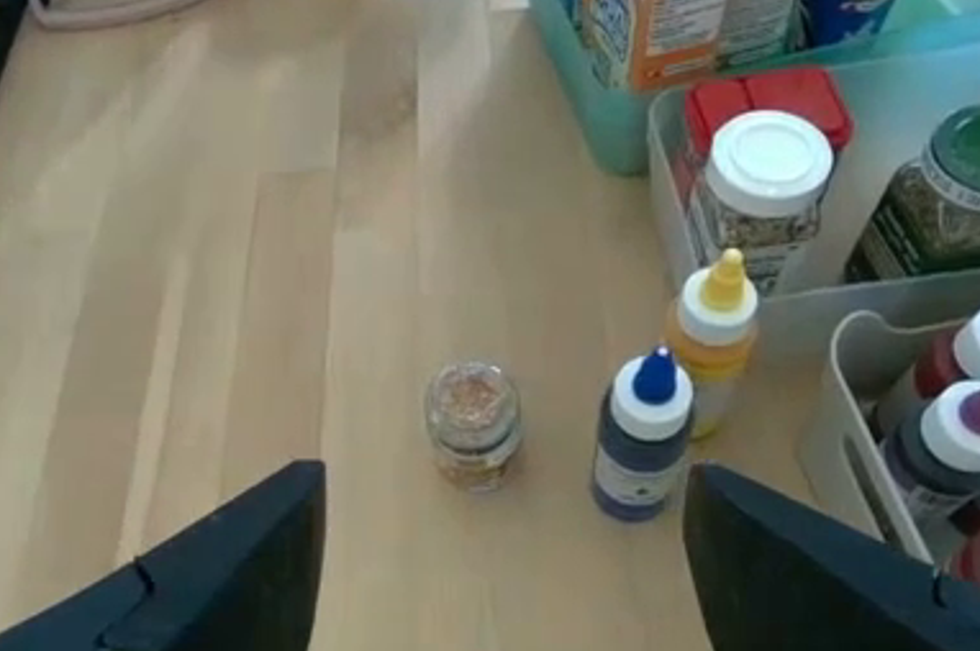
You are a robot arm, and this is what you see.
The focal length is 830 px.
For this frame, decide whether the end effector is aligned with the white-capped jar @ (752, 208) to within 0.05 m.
no
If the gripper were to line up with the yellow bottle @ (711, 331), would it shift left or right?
right
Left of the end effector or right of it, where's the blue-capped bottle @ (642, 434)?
right
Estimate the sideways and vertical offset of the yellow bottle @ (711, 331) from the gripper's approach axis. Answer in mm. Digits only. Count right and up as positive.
[94, -40]
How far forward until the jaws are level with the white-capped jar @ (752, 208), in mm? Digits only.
220
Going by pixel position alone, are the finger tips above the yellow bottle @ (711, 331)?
no
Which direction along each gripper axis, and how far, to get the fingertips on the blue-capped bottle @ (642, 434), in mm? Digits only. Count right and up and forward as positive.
[65, -70, 168]
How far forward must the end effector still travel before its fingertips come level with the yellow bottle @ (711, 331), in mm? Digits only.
192
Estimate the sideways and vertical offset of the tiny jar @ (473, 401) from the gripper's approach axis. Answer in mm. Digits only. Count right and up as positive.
[8, -78]
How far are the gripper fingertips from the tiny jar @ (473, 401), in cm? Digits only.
22.9
